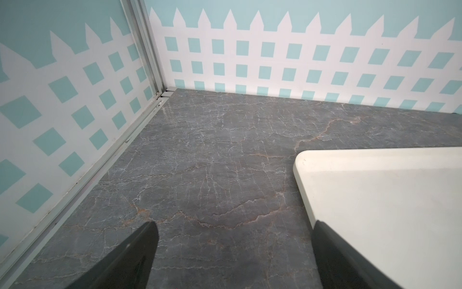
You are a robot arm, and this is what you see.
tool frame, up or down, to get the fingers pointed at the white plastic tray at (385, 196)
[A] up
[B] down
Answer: B
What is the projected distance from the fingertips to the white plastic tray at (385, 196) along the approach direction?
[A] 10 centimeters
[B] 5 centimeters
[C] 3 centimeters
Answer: A
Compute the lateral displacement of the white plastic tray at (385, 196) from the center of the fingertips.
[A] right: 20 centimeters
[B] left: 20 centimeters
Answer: A
